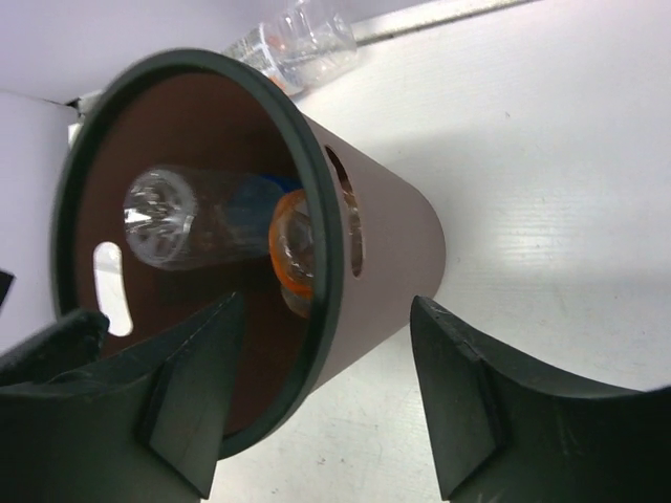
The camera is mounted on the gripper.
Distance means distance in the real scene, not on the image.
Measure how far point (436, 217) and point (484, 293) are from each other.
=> 7.9 cm
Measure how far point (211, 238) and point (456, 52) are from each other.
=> 28.1 cm
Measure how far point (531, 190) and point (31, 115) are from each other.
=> 73.2 cm
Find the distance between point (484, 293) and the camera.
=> 35.7 cm
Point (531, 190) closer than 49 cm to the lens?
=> yes
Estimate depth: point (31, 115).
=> 64.8 cm
